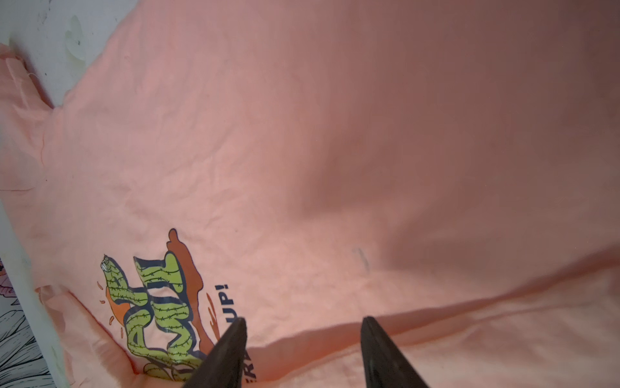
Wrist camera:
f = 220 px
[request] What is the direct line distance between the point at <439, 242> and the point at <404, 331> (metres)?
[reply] Somewhere around 0.05 metres.
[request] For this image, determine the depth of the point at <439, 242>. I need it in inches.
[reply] It's about 4 inches away.
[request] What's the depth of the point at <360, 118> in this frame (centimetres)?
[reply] Around 11 centimetres.
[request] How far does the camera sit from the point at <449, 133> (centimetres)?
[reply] I'd estimate 9 centimetres.
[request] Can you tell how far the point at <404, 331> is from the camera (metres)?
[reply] The depth is 0.12 metres.
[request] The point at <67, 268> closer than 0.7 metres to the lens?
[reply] Yes
